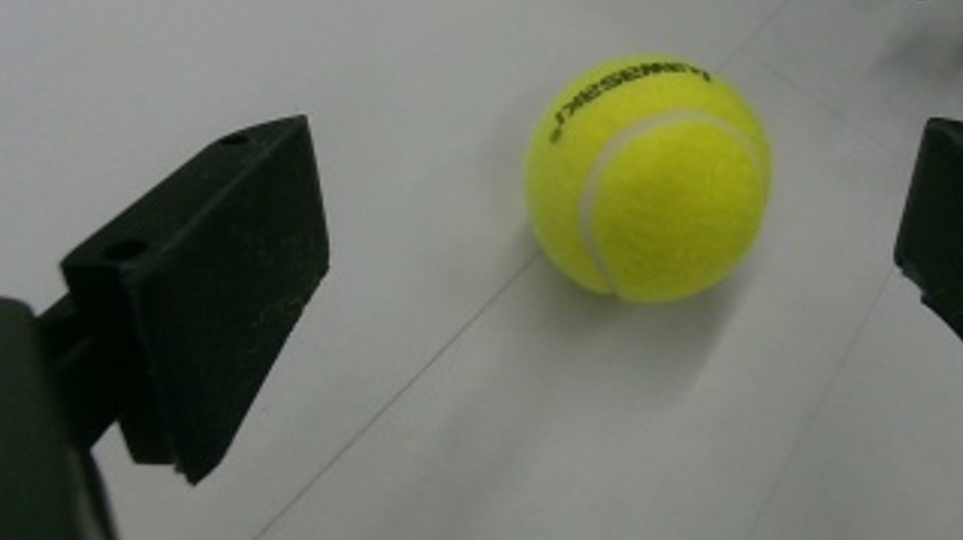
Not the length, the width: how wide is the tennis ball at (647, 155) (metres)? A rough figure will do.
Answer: ~0.06 m
